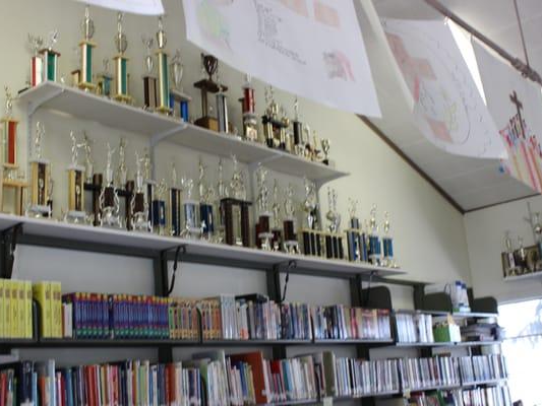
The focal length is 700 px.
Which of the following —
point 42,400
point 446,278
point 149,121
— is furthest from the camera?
point 446,278

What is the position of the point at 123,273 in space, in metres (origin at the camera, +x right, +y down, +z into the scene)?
(-0.77, 0.37, 3.66)

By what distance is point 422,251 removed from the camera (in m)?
6.38

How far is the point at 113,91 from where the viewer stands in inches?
147

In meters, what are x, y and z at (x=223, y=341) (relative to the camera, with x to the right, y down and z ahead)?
(-0.25, 0.74, 3.72)

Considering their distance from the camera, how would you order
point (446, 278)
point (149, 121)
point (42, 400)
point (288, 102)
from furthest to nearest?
point (446, 278) → point (288, 102) → point (149, 121) → point (42, 400)

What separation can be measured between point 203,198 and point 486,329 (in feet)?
11.3

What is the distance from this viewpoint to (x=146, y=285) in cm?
376

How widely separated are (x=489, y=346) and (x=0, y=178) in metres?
5.15

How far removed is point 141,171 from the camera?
3.92 meters

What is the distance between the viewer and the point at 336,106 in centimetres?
210

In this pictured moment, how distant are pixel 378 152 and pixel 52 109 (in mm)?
3325

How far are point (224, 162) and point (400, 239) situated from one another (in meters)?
2.23

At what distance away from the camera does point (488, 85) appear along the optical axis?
3.63 metres

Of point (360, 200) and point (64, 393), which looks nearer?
point (64, 393)

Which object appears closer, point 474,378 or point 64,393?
point 64,393

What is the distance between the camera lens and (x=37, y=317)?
289cm

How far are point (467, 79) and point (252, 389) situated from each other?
1.96 metres

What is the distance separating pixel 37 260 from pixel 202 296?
3.62 feet

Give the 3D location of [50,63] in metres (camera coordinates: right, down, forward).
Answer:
(-1.07, -0.68, 3.39)

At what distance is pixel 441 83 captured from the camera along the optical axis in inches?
122

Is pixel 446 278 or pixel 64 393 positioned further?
pixel 446 278

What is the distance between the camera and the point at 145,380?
127 inches
